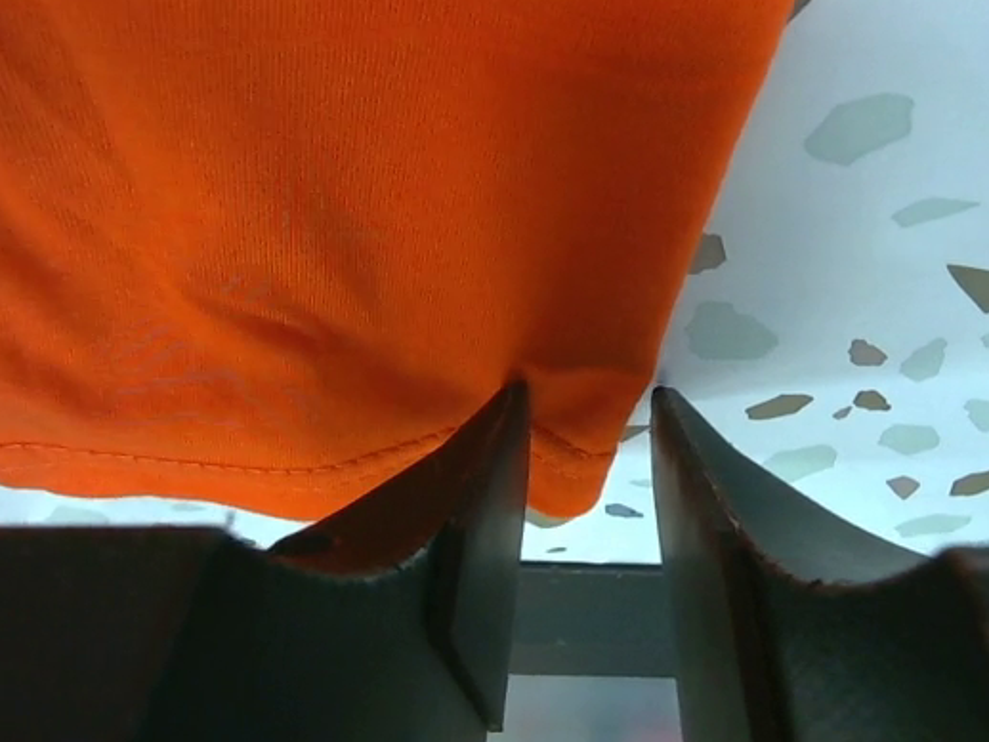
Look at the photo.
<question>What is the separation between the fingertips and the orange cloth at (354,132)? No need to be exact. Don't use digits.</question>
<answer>seven centimetres</answer>
